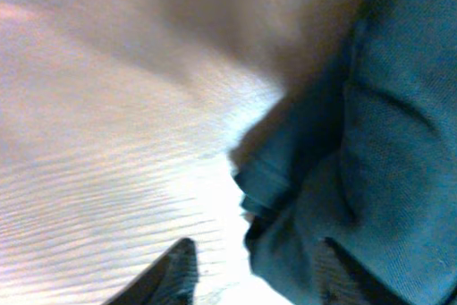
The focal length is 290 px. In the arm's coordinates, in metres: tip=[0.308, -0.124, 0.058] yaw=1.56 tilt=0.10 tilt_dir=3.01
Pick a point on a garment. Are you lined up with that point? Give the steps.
Garment: at (394, 168)
Going straight down, the gripper lands at: (253, 167)
Gap right in the image ≈ 0.059 m
Gap up in the image ≈ 0.017 m
Image right, in the arm's axes = (cos(yaw), sin(yaw)) = (cos(1.56), sin(1.56)) = (0.011, 1.000)
Image up, in the arm's axes = (-sin(yaw), cos(yaw)) = (-1.000, 0.011)
Move = gap right × image right + gap up × image up = 0.059 × (0.011, 1.000) + 0.017 × (-1.000, 0.011) = (-0.016, 0.059) m
Target = tip + move = (0.308, -0.124) + (-0.016, 0.059) = (0.292, -0.065) m
Distance to move = √((-0.016)² + 0.059²) = 0.061 m
Lined up (within 0.02 m)? 0.061 ≥ 0.02, so no
